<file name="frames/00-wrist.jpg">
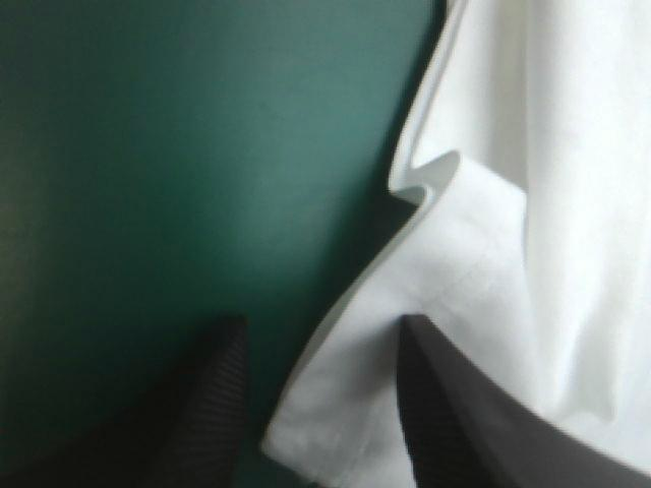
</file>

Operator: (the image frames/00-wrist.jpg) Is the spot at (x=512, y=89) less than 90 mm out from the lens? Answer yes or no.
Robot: no
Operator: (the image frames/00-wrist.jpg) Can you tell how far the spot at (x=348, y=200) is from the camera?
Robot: 126 mm.
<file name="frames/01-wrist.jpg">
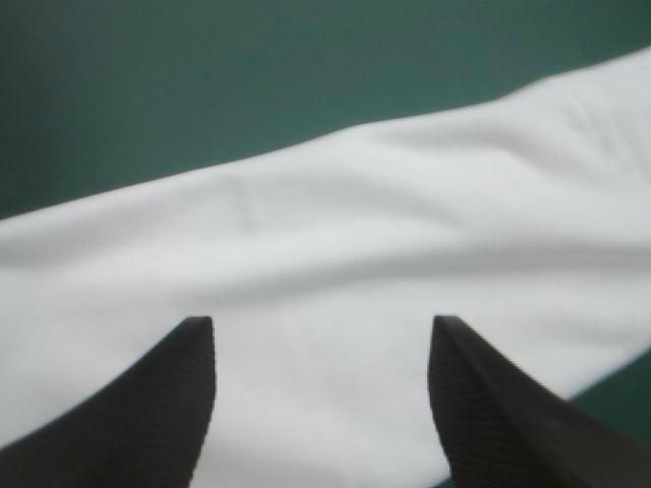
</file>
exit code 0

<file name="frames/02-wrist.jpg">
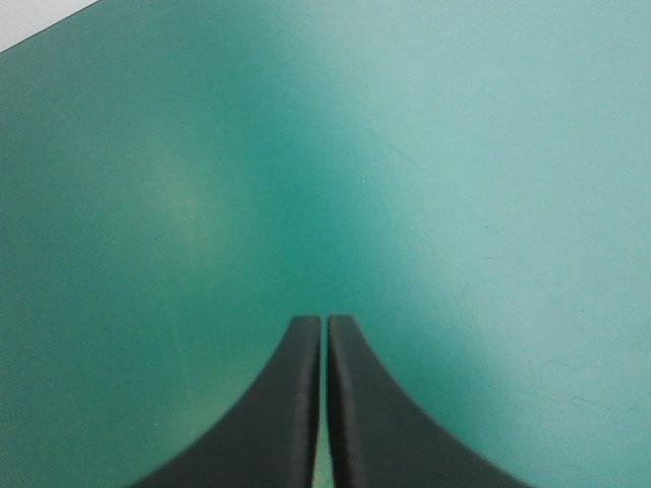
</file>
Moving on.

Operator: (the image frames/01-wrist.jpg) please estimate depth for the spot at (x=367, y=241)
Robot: 253 mm.
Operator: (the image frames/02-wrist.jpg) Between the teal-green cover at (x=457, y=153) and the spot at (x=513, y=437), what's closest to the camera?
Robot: the spot at (x=513, y=437)
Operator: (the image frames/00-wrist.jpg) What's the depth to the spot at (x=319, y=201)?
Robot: Estimated at 124 mm.
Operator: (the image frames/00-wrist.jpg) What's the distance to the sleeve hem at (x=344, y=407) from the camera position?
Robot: Maybe 122 mm.
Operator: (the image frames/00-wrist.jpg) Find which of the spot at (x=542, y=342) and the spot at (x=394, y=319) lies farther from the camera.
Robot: The spot at (x=542, y=342) is the more distant one.
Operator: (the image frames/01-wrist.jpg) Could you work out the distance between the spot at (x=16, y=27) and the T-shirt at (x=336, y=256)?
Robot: It comes to 179 mm.
